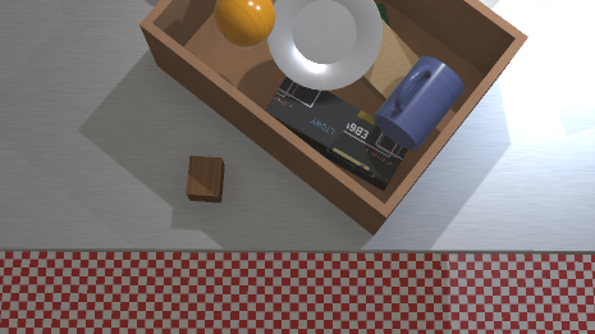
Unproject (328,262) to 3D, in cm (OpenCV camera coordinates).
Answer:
(6.8, 21.3, 205.4)

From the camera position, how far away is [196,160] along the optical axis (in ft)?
4.15

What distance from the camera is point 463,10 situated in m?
1.22

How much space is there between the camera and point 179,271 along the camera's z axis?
2046 mm

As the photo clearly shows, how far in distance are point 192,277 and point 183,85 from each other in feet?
2.63

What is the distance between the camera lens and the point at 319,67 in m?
1.25

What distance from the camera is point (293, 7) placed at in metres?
1.23

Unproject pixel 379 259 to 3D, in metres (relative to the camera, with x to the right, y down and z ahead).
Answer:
(0.182, 0.205, 2.057)

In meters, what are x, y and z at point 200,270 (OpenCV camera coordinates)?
(-0.216, 0.230, 2.047)

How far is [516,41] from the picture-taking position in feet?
3.88

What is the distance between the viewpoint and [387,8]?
1.37 metres

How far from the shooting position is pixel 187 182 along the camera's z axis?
125.9cm

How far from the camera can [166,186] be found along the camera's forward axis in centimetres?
131.2

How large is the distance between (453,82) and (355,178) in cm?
20.6
